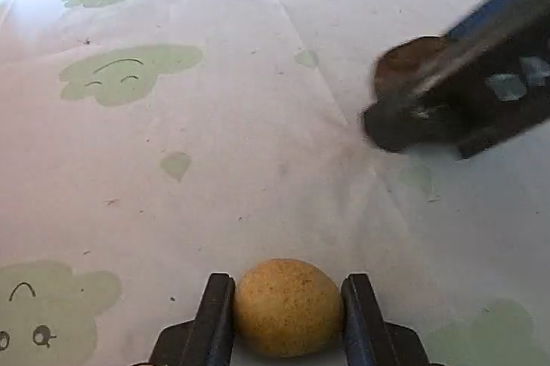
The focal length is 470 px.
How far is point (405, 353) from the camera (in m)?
0.09
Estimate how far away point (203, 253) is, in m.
0.14
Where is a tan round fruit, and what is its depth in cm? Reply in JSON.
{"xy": [287, 306], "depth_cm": 10.6}
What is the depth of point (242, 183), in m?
0.15
